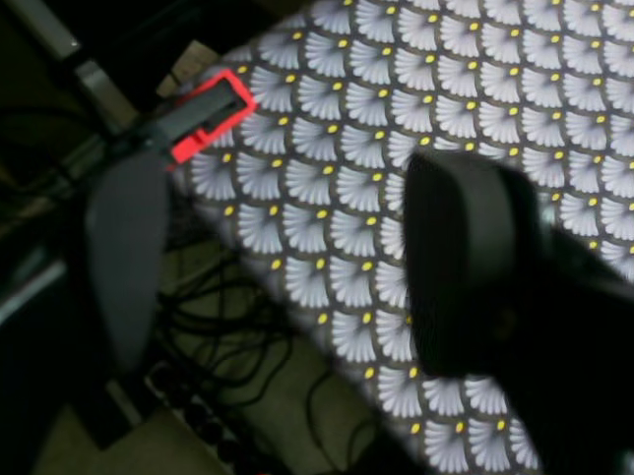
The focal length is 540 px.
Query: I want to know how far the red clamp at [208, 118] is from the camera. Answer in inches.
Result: 11.3
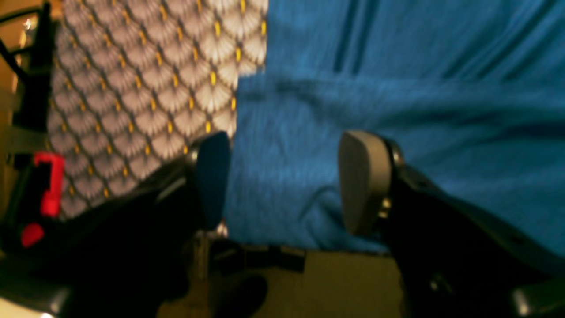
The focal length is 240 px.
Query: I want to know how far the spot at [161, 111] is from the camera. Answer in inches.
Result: 8.4
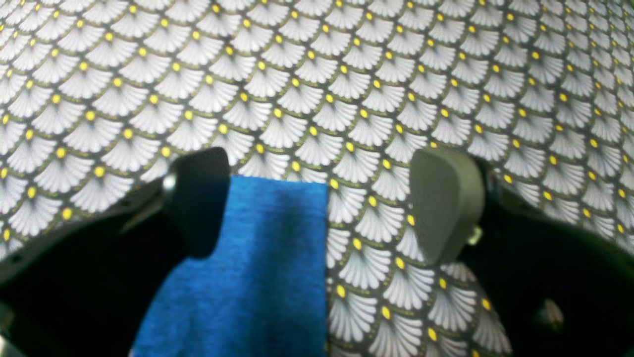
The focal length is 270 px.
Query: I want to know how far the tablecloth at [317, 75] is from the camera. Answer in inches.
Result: 8.0
